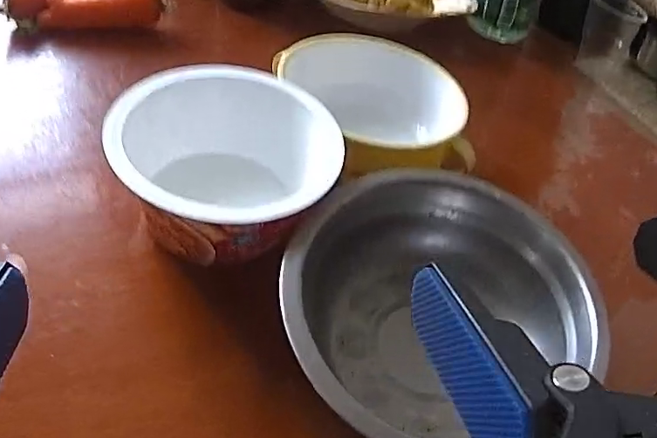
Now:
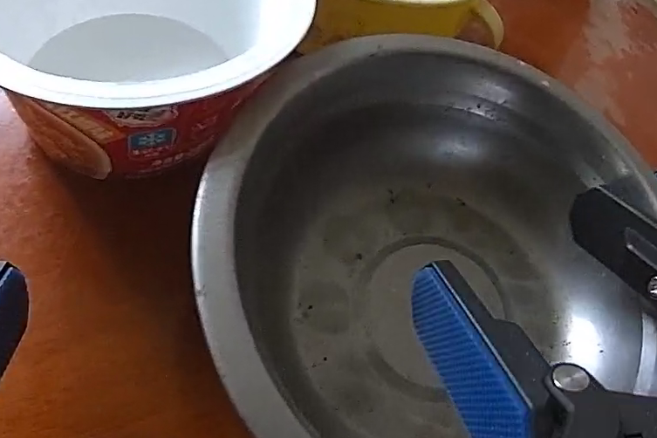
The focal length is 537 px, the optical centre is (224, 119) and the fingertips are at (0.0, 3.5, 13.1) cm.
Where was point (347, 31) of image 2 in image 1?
[366, 168]
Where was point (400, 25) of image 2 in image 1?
[402, 163]
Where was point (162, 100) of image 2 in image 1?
[251, 219]
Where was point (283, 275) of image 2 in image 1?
[326, 323]
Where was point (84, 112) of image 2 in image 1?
[206, 223]
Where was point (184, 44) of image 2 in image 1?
[257, 177]
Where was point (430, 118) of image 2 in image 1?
[421, 223]
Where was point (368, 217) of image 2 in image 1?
[378, 288]
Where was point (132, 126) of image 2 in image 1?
[233, 232]
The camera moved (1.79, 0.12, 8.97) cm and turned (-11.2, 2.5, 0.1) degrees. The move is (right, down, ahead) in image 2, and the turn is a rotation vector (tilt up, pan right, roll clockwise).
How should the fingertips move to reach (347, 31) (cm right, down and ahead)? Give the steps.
Match in image 1: (366, 168)
Lens distortion: too large to triangulate
Depth by eye ≈ 17.6 cm
Right of the camera = (x − centre x) × depth ÷ focal length = (347 − 224) × 17.6 ÷ 537 = 4.0 cm
Down from the camera = (y − centre y) × depth ÷ focal length = (31 − 119) × 17.6 ÷ 537 = -2.9 cm
From the fingertips = (right, down, depth) − fingertips = (4.0, -2.9, 17.6) − (0.0, 3.5, 13.1) = (4.0, -6.4, 4.5) cm
Between the fingers? no
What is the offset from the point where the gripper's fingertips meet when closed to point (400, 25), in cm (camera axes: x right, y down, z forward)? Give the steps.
Match in image 1: (402, 163)
Lens distortion: too large to triangulate
Depth by eye ≈ 17.0 cm
Right of the camera ≈ 5.9 cm
Down from the camera ≈ -3.1 cm
From the fingertips = (right, down, depth) − fingertips = (5.9, -3.1, 17.0) − (0.0, 3.5, 13.1) = (5.9, -6.6, 3.9) cm
Between the fingers? no
